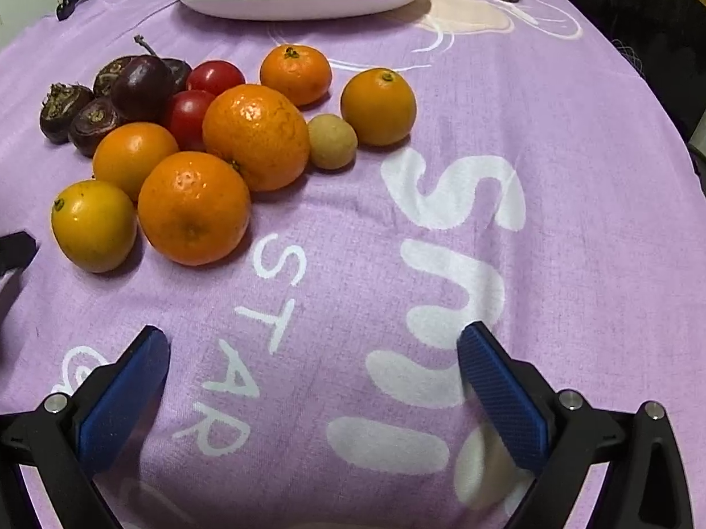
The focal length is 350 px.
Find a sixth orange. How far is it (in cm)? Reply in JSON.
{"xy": [378, 107], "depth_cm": 14.1}
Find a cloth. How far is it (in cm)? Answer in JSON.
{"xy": [576, 141], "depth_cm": 16.6}
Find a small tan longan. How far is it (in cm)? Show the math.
Location: (332, 141)
Endpoints: (331, 114), (335, 171)
Size in the image = √((335 - 331)² + (171 - 114)²) = 57 px
True size ≈ 2.5 cm
Distance from the camera = focal length · true size / size in the image = 350 · 2.5 / 57 = 15.4 cm
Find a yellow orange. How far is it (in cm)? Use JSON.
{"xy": [93, 226], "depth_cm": 10.7}
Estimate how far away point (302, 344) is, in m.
0.113
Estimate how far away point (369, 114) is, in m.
0.144
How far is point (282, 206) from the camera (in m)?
0.144
